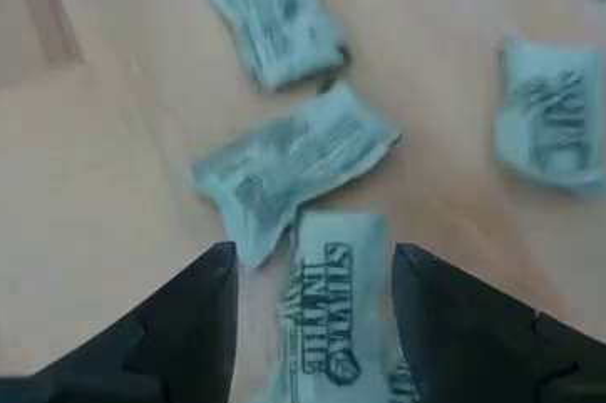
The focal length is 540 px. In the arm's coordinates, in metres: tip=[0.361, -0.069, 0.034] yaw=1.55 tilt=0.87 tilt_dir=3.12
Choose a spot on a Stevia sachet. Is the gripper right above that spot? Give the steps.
Stevia sachet: pixel (325, 321)
Where the gripper would land: (311, 299)
Offset right in the picture ~ 0.003 m
Offset up in the picture ~ -0.005 m
Picture right, in the arm's axes = (cos(yaw), sin(yaw)) = (cos(1.55), sin(1.55)) = (0.021, 1.000)
Picture up, in the arm's axes = (-sin(yaw), cos(yaw)) = (-1.000, 0.021)
Move = offset right * picture right + offset up * picture up = 0.003 * (0.021, 1.000) + (-0.005) * (-1.000, 0.021) = (0.005, 0.003) m
New position = tip + move = (0.361, -0.069) + (0.005, 0.003) = (0.366, -0.066) m
Distance to move = sqrt(0.005**2 + 0.003**2) = 0.006 m
Lined up (within 0.02 m)? 0.006 < 0.02, so yes
